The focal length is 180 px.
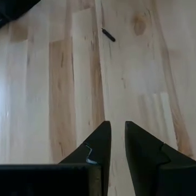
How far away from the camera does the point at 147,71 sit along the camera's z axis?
0.798 feet

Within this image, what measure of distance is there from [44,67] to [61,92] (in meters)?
0.06

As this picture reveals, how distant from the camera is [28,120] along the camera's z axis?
28.0cm

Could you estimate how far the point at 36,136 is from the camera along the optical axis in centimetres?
26.9

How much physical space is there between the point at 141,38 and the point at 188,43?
65 millimetres

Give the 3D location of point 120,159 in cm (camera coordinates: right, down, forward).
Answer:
(2.9, 7.9, 22.5)

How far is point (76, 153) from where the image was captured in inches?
2.62

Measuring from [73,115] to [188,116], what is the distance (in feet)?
0.51

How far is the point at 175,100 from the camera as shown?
22.3 centimetres

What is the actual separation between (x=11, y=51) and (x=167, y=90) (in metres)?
0.28

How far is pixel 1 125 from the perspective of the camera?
0.29 meters

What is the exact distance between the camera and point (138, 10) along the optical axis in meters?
0.27

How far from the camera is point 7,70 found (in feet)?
1.05

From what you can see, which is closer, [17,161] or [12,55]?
[17,161]

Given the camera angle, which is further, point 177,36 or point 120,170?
point 177,36

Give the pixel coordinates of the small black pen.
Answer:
(108,35)

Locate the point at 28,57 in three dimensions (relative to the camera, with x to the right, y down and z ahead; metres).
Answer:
(-0.122, -0.071, 0.313)

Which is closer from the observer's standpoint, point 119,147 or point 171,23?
point 119,147
